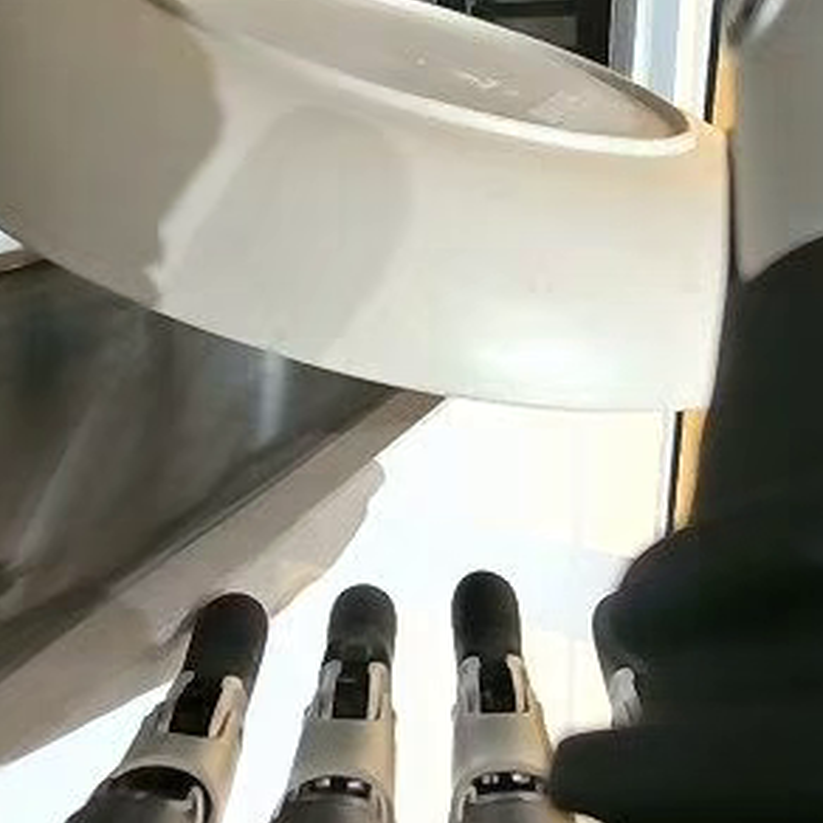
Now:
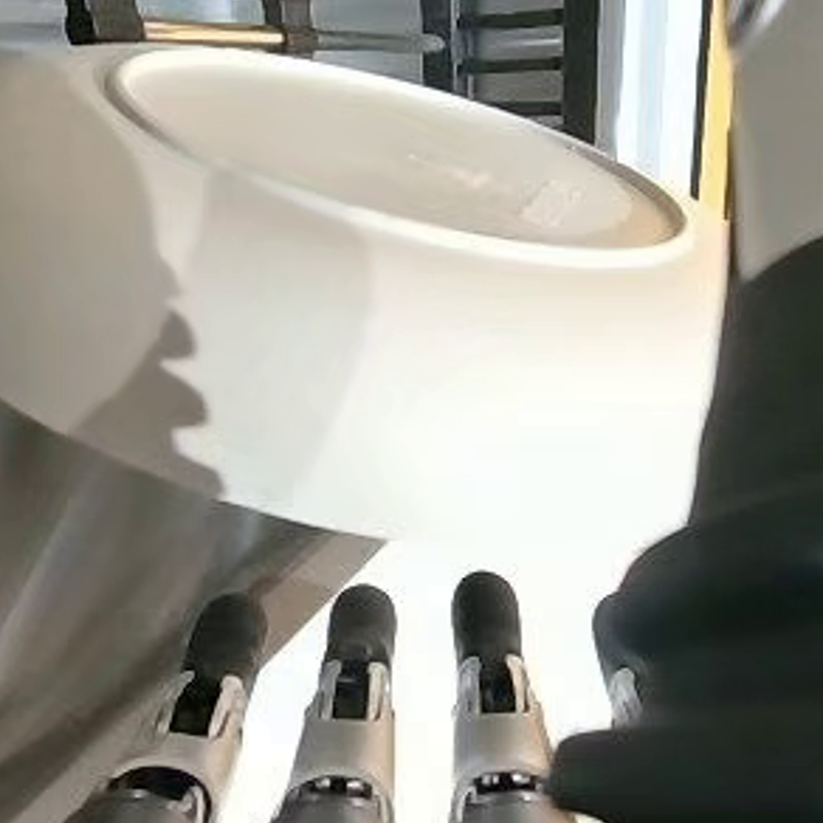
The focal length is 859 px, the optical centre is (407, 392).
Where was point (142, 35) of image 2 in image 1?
out of view
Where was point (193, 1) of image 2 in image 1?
out of view
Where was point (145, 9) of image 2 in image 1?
out of view
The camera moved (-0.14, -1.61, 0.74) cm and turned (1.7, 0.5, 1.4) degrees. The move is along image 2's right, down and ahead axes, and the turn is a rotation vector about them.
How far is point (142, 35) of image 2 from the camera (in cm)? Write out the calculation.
Same point in image 1: out of view, so can't triangulate
Depth ≈ 23.3 cm
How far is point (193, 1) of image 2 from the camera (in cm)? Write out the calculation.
Same point in image 1: out of view, so can't triangulate
Depth ≈ 25.6 cm
